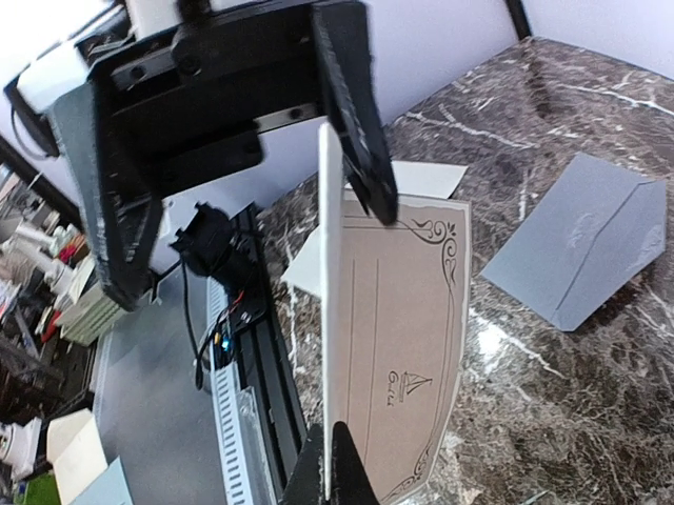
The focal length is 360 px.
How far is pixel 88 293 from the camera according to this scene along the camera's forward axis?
2.261ft

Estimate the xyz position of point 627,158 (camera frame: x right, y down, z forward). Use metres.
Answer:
(0.363, -0.115, 0.323)

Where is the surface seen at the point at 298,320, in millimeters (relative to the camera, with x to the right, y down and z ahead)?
(-37, 86, 459)

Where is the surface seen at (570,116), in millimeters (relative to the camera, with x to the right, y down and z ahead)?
(349, -197, 412)

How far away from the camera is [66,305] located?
0.723 meters

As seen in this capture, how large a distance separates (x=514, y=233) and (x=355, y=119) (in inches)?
13.27

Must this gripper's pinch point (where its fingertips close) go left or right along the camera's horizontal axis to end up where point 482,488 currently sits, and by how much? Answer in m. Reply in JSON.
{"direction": "right", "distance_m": 0.125}

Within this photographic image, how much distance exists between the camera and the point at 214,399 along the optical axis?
0.448 meters

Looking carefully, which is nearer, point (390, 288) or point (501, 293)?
point (390, 288)

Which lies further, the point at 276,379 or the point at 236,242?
the point at 236,242

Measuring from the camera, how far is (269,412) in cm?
39.2

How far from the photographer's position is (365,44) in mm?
100

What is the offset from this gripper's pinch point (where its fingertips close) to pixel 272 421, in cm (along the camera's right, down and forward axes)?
(-6.4, 14.1, 28.9)

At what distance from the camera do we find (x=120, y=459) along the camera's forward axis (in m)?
0.467

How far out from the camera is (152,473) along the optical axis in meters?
0.415

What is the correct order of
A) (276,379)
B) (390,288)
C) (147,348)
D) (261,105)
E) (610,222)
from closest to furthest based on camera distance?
(390,288)
(261,105)
(610,222)
(276,379)
(147,348)

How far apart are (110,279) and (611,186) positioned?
452 millimetres

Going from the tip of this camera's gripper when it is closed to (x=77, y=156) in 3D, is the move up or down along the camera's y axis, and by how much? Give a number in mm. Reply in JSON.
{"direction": "up", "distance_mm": 82}

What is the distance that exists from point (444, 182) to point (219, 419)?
435 mm

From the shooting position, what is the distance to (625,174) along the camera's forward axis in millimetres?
313

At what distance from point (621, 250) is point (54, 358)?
4159 millimetres

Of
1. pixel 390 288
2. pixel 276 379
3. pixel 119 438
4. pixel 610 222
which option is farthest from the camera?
pixel 119 438

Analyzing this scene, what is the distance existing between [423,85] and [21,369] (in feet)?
11.957

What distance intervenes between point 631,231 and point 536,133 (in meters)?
0.214

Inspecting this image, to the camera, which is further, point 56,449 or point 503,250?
point 56,449

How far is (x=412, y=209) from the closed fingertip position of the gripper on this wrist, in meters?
0.077

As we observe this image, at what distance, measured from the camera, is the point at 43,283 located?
8.543 feet
